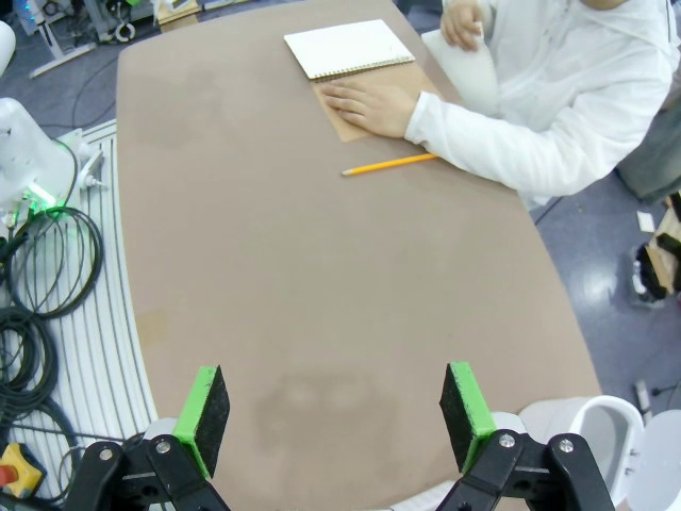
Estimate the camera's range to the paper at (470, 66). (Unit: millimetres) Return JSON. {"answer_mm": 630}
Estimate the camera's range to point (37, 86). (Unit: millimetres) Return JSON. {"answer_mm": 1653}
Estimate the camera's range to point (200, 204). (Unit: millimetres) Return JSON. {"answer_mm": 520}
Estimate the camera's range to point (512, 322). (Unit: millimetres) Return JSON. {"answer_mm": 498}
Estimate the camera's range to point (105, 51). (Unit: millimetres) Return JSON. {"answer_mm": 1751}
